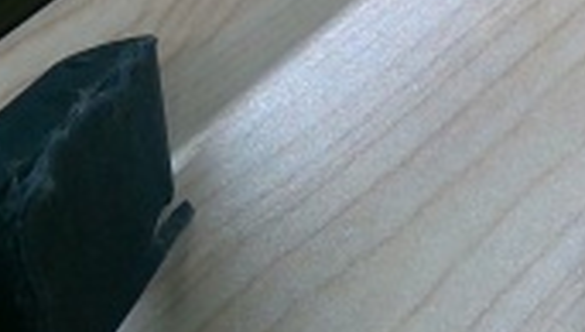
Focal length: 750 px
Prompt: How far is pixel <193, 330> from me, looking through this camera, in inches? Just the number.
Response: 3.9

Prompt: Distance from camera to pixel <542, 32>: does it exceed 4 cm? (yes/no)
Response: yes

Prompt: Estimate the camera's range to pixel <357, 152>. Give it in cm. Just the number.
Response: 10.5

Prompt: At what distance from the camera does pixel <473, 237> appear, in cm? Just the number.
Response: 9.9

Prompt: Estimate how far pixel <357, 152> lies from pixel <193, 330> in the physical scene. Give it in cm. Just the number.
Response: 3.2

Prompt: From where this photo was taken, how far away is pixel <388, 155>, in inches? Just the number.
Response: 4.1

